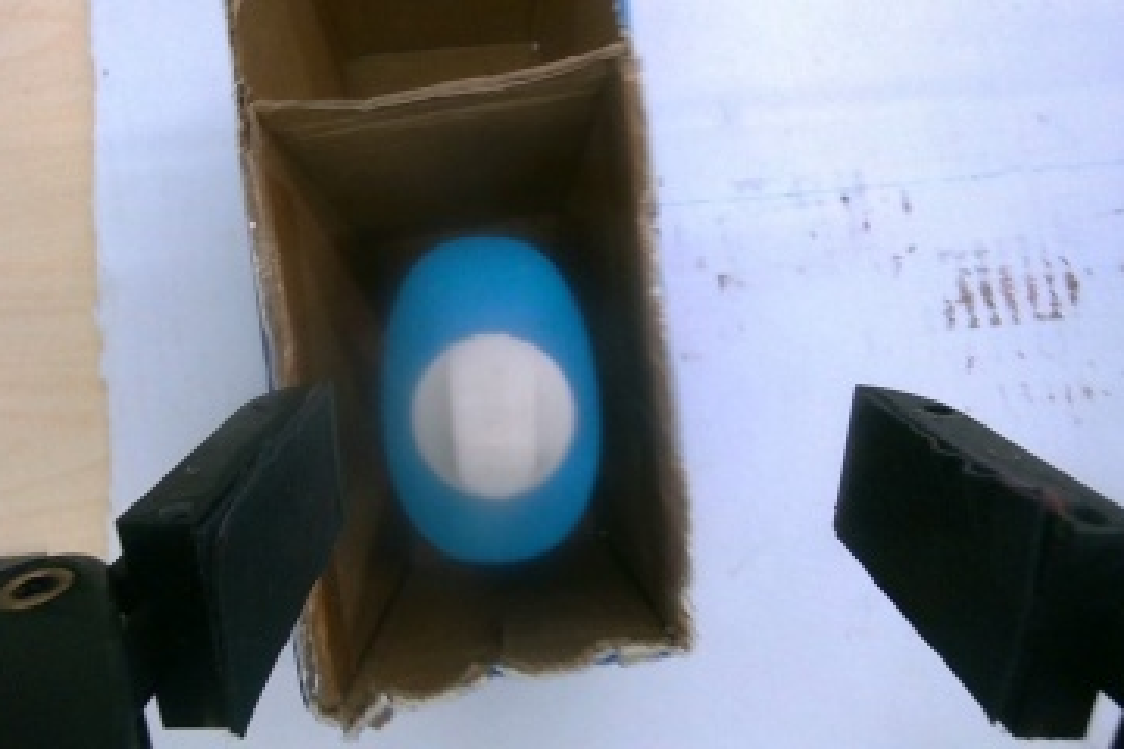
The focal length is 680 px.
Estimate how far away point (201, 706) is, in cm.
7.0
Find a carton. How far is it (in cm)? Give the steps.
Position in the image: (441, 113)
Edge pixels: (272, 367), (660, 324)
Span in the image = sqrt((660 - 272)**2 + (367 - 324)**2) = 390 px
Actual span ~ 9.6 cm
Depth = focal length * actual span / span in the image = 680 * 9.6 / 390 = 16.7 cm
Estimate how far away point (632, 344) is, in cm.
18.6
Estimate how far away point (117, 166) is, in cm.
33.8
